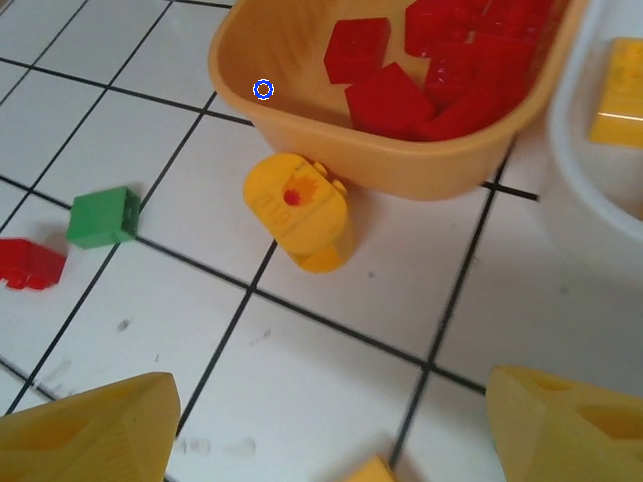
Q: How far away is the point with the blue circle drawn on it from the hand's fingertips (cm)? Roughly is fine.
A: 20
